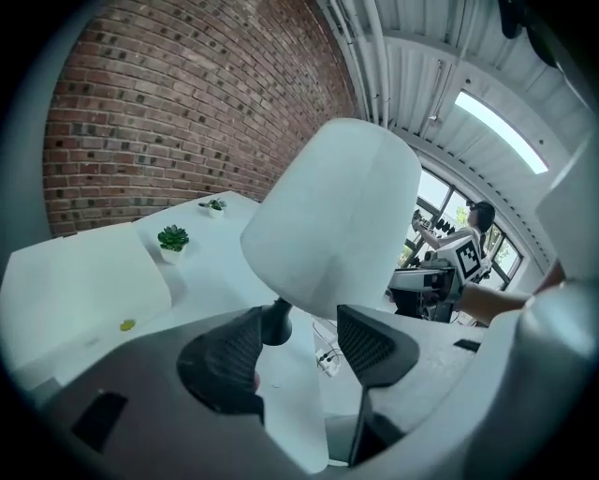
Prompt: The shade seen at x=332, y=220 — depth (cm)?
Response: About 11.1 centimeters.

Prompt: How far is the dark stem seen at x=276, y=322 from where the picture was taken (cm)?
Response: About 26.5 centimeters.

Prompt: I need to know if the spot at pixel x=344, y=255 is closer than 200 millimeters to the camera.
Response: Yes.

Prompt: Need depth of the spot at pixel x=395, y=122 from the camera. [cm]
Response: About 199.6 centimeters.

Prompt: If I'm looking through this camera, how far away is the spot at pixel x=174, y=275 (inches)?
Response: About 10.1 inches.

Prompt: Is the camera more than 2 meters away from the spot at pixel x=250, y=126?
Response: No.

